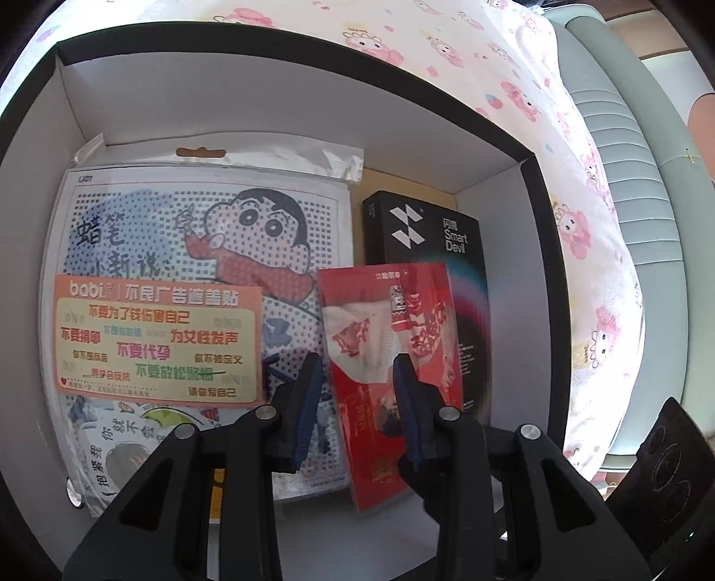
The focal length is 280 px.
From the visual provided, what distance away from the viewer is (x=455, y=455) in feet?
0.195

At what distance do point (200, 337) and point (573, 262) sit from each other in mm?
376

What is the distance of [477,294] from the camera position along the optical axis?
0.623 ft

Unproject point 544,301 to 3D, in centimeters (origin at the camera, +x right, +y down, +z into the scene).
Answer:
(12.8, 0.7, 15.5)

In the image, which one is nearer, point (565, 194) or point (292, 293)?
point (292, 293)

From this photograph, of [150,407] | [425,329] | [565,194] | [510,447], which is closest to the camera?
[510,447]

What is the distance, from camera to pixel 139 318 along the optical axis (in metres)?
0.089

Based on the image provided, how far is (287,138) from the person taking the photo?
5.19 inches

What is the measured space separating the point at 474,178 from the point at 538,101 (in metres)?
0.409

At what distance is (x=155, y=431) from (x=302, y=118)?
0.165 m

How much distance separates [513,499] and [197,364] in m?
0.123

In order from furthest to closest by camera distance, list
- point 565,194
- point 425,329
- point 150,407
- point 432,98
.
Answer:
point 565,194
point 425,329
point 432,98
point 150,407

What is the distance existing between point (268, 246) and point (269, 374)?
0.058m

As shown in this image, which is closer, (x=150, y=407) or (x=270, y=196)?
(x=150, y=407)

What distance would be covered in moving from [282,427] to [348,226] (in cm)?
10.4

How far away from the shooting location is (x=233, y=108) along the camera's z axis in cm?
10.2

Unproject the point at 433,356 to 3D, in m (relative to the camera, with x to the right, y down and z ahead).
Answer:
(0.046, 0.038, 0.153)

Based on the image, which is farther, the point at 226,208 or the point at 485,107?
the point at 485,107

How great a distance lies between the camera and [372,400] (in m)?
0.132

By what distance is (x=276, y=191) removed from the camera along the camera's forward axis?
123mm

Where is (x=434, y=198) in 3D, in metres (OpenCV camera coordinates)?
(0.064, -0.076, 0.208)

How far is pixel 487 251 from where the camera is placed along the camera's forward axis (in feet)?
0.656

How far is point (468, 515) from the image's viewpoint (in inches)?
1.59
